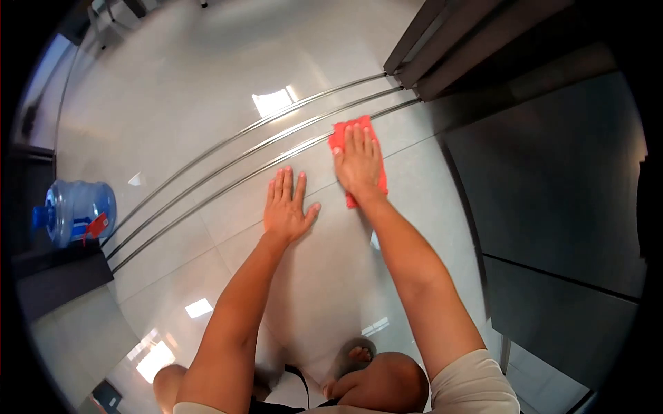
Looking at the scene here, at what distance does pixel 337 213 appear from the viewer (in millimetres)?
524

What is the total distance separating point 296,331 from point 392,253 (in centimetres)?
36.9

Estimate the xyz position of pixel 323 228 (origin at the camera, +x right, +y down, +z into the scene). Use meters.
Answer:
(-0.015, 0.047, 0.520)

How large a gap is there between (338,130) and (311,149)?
0.270ft

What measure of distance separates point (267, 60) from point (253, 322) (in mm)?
1504

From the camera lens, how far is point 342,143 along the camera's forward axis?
1.650 feet

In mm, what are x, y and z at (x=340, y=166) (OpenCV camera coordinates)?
(25, -101, 490)

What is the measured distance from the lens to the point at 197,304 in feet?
1.636

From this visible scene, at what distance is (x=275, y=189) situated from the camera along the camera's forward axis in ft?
1.606

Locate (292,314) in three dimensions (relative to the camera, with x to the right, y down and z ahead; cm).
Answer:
(-9.8, 27.7, 50.1)

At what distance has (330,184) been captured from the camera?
1.706ft

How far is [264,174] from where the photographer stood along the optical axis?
499 millimetres

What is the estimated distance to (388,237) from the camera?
0.361 m

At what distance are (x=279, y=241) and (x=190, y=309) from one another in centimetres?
40.8

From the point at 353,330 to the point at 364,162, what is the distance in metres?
0.451

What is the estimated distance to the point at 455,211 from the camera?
1.776ft

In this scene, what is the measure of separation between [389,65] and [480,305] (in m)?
0.846

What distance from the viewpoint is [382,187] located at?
51.4cm
